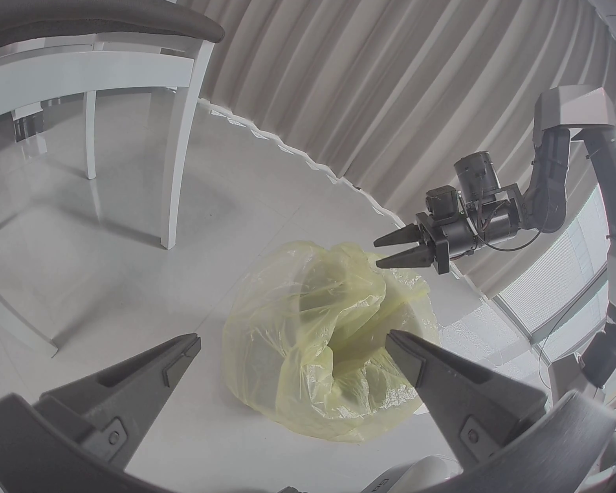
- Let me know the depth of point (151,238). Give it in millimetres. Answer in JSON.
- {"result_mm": 404}
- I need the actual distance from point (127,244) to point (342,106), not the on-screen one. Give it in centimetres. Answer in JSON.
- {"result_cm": 125.4}
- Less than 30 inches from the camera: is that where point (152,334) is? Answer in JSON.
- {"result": true}
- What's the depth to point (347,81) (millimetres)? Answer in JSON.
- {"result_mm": 988}
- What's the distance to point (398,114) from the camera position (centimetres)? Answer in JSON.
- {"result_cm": 100.8}
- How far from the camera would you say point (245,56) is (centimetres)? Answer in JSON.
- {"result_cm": 100.5}
